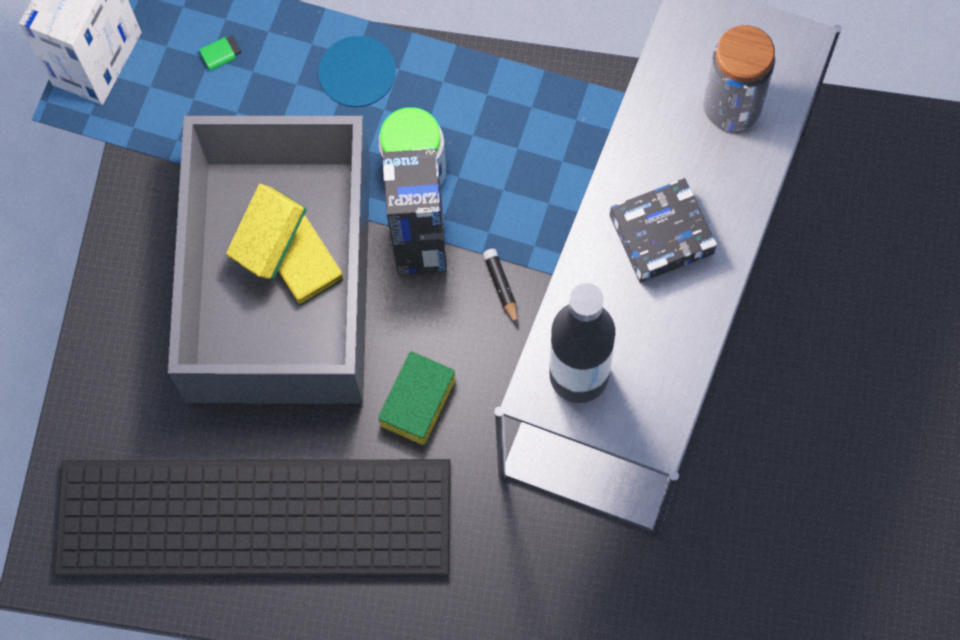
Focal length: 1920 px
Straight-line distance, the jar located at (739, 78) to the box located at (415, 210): 0.39 m.
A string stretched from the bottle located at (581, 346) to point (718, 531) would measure 0.47 m.
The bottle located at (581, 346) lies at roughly 1.73 m from the camera.
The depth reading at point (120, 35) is 2.25 m.
